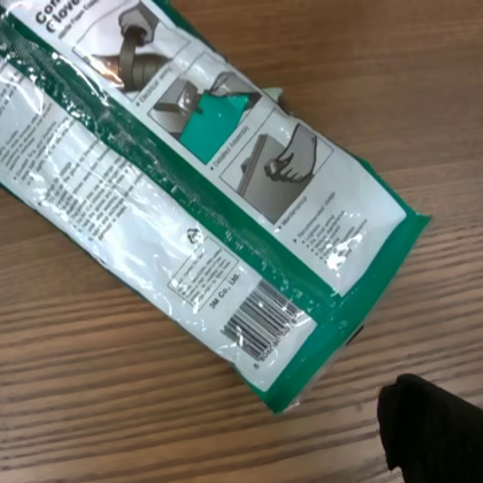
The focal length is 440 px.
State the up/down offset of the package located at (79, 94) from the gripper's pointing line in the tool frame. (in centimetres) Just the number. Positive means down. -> -4
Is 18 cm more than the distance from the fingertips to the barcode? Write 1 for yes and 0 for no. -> 1
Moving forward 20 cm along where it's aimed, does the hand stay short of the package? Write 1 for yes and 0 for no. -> 0
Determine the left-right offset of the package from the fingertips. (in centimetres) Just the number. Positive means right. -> -5
